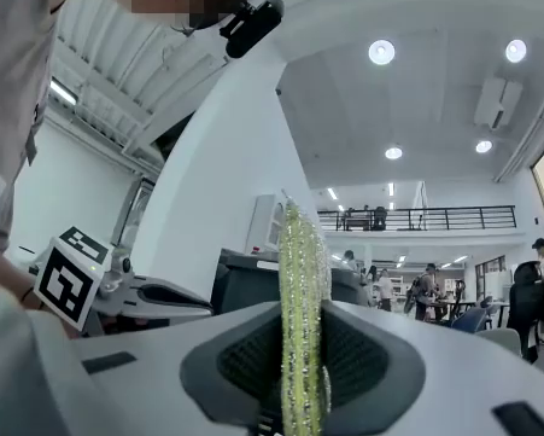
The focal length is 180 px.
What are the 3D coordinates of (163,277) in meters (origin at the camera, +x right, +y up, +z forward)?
(-0.324, -0.173, 0.505)

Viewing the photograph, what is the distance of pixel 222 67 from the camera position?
122.4 centimetres

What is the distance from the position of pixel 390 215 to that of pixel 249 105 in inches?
225.03

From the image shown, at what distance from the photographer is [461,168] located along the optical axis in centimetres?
364.6

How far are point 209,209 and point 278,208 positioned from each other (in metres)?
1.631

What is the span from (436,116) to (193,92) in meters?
4.956

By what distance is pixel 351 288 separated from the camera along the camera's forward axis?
0.542 m

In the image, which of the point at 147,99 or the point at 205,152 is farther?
the point at 147,99

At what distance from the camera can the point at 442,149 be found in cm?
354.4

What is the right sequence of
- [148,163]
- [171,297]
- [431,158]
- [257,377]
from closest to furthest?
[257,377]
[171,297]
[148,163]
[431,158]

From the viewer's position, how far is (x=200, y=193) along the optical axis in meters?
0.619

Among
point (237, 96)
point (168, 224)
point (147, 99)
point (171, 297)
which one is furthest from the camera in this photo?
point (147, 99)

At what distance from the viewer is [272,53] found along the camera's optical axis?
0.929 meters

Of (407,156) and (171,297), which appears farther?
(407,156)

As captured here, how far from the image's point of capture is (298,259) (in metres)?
0.094

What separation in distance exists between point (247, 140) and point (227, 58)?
3.266 ft

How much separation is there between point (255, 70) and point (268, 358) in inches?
44.30

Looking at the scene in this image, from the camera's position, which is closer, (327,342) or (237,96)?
(327,342)

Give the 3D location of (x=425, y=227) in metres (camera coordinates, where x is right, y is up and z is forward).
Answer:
(4.457, -0.316, 4.226)

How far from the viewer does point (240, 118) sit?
758 millimetres

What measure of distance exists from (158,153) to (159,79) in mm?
1364

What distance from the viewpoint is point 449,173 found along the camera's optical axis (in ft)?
12.935

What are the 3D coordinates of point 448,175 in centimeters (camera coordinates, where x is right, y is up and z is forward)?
(538.1, 131.6, 399.5)
